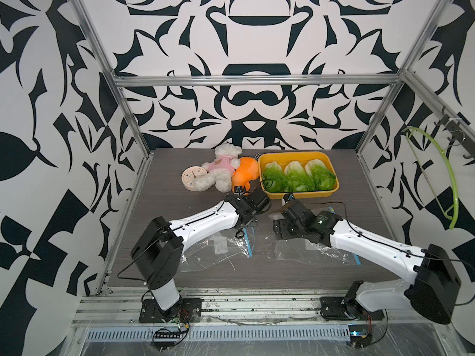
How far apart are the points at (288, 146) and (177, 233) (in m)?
0.929
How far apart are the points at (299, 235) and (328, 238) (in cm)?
12.6
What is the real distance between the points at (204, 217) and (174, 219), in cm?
6.6
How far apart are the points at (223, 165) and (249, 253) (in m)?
0.417
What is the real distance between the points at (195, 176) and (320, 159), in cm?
61.6
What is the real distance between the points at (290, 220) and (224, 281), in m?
0.369
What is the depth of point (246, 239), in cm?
85.0
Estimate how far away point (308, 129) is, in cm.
119.1
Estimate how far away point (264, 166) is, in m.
1.083
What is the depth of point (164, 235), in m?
0.504
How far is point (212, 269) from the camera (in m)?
0.828
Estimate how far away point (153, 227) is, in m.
0.474
